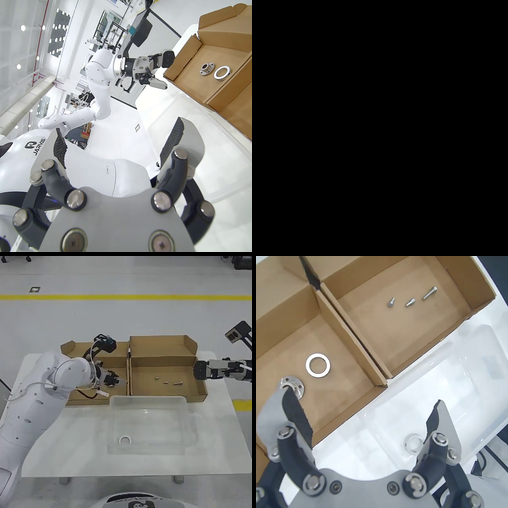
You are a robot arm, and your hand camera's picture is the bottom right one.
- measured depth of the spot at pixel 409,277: 34.6 centimeters
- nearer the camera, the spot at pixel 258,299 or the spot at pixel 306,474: the spot at pixel 306,474
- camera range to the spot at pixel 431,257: 36.4 centimeters
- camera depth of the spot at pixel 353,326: 24.2 centimeters
